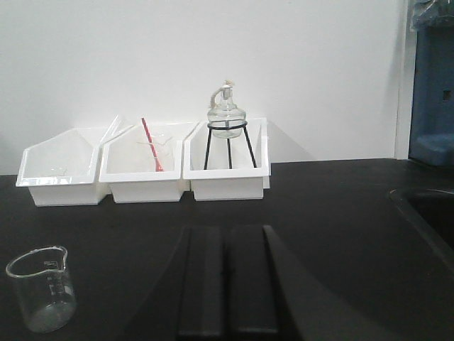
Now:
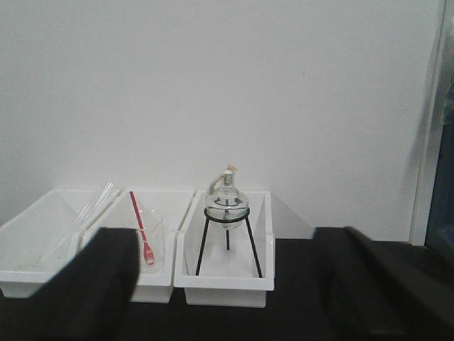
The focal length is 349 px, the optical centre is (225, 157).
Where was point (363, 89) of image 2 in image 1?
[343, 14]
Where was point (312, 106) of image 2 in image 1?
[299, 34]
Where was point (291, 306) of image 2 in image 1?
[286, 197]
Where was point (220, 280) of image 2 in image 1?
[223, 172]
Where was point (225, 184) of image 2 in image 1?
[225, 98]
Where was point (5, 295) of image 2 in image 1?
[36, 203]
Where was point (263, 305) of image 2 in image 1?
[261, 197]
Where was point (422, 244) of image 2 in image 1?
[406, 158]
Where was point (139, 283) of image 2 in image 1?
[153, 179]
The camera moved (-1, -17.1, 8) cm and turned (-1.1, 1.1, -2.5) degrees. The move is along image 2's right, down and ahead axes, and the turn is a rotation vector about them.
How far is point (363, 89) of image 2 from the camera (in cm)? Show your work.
Match in image 1: (343, 14)
Lens distortion: small
Corrected for the turn = (343, 14) rotated by (1.1, -1.1, 2.5) degrees = (343, 12)
Parallax in y = 12 - 89 = -77 px
Pixels from centre = 12 - 157 = -145 px
Depth = (focal length * move down - pixels from centre * move ahead) / parallax = (349 * (-17.1) - (-145) * 8) / (-77) = (-5967.9 - (-1160)) / (-77) = -4807.9 / (-77) = 62.4 cm
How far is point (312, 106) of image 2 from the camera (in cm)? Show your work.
Match in image 1: (299, 34)
Lens distortion: small
Corrected for the turn = (299, 34) rotated by (1.1, -1.1, 2.5) degrees = (298, 30)
Parallax in y = 30 - 106 = -76 px
Pixels from centre = 30 - 157 = -127 px
Depth = (focal length * move down - pixels from centre * move ahead) / parallax = (349 * (-17.1) - (-127) * 8) / (-76) = (-5967.9 - (-1016)) / (-76) = -4951.9 / (-76) = 65.2 cm
